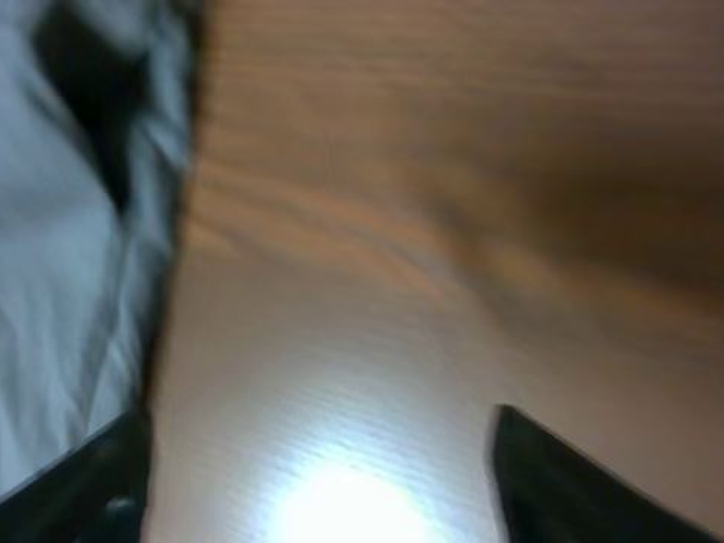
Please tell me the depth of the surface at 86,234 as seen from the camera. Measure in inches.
Looks like 9.2 in.

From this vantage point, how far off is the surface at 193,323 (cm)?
22.3 cm or so.

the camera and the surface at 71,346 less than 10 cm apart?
no

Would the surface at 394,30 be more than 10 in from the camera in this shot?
no

